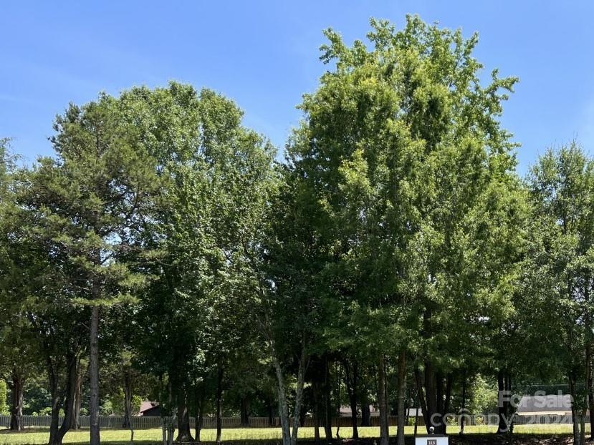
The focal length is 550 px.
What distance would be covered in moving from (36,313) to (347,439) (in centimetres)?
1556

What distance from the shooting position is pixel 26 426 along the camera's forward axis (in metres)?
58.8

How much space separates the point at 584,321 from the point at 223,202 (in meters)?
14.9

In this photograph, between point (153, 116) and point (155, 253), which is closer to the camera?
point (155, 253)

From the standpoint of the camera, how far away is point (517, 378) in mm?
26446

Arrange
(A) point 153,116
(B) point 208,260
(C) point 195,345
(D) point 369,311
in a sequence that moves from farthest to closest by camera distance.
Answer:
(A) point 153,116 → (C) point 195,345 → (B) point 208,260 → (D) point 369,311

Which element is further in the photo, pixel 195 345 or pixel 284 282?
pixel 195 345

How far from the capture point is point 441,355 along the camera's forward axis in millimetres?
17122

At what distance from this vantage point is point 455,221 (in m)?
17.8

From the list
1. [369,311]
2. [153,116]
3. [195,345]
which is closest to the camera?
[369,311]

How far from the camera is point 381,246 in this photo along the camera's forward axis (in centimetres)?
1686

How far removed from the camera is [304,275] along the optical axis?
19.7 m

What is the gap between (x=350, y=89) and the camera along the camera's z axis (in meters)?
19.1

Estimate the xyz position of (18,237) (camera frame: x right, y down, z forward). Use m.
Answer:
(-11.57, 0.61, 22.73)

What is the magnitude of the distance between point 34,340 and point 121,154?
9.67 m

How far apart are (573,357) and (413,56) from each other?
13.5 metres

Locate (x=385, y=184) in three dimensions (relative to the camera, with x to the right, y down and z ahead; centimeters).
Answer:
(286, -123, 1754)

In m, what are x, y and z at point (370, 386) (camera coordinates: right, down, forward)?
(4.93, 11.09, 36.81)

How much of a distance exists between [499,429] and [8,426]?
49.3m

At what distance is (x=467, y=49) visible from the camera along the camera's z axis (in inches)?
946

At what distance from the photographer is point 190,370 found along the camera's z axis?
2392 cm

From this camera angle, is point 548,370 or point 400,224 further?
point 548,370

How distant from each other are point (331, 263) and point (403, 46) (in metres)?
11.3
